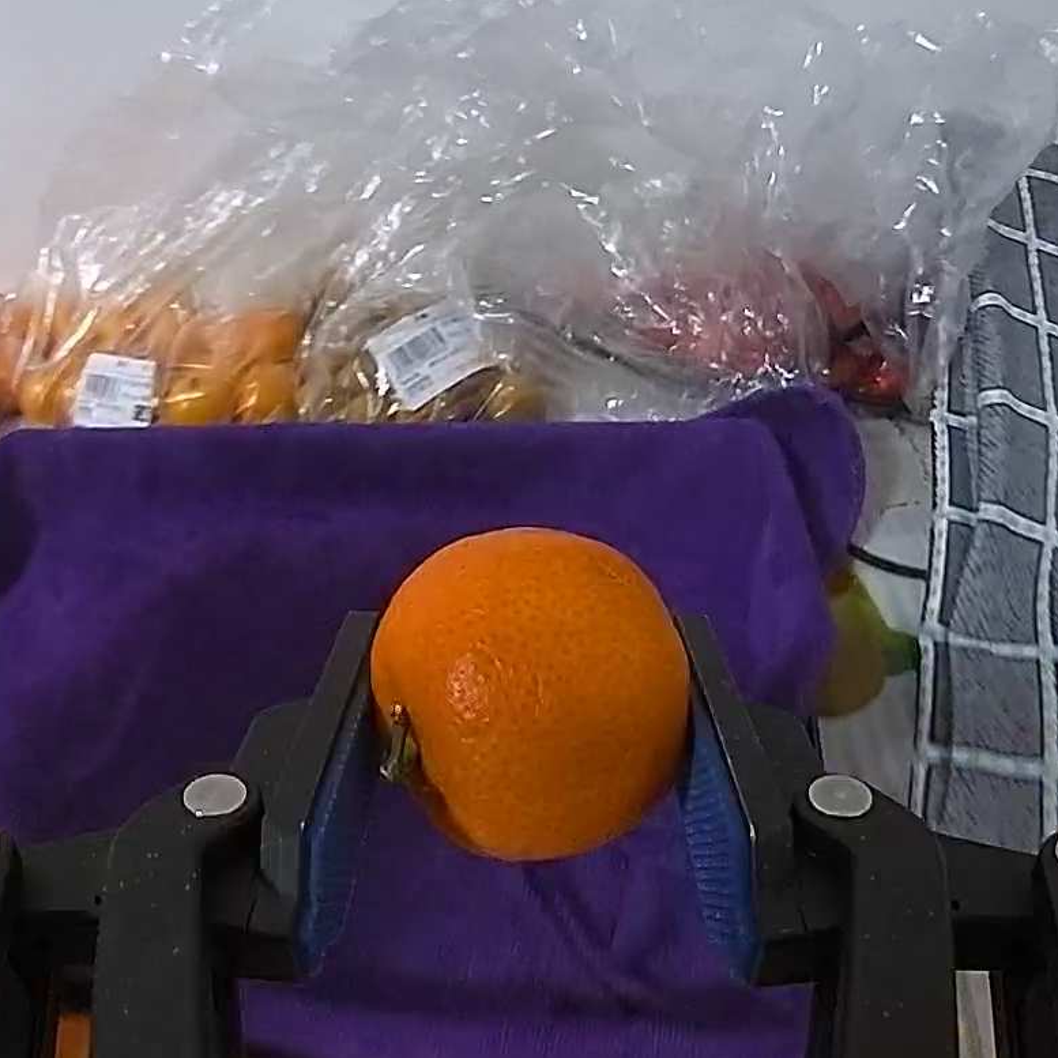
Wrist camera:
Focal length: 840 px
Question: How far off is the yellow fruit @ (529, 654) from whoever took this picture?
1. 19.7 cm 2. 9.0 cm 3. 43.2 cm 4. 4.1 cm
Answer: 2.

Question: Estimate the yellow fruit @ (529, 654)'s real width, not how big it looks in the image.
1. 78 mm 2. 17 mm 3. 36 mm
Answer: 3.

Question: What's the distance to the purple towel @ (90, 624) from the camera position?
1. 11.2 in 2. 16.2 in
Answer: 1.

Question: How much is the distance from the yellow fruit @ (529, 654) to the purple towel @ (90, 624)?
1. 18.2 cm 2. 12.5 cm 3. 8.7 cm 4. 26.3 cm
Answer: 4.

